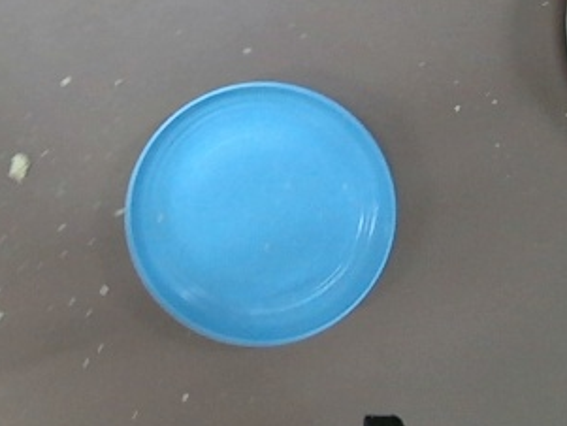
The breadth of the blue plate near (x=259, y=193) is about 8 inches.
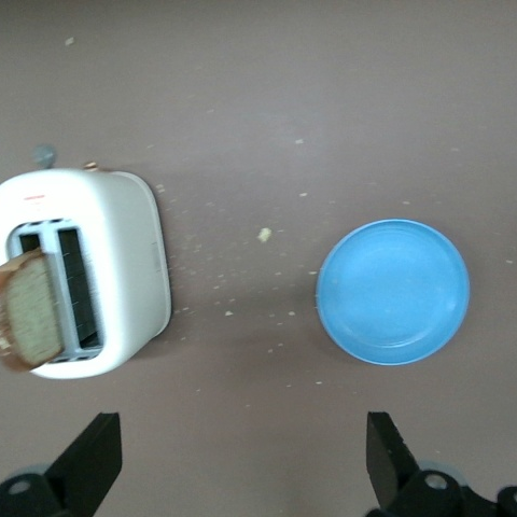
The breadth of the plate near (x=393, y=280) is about 8 inches.
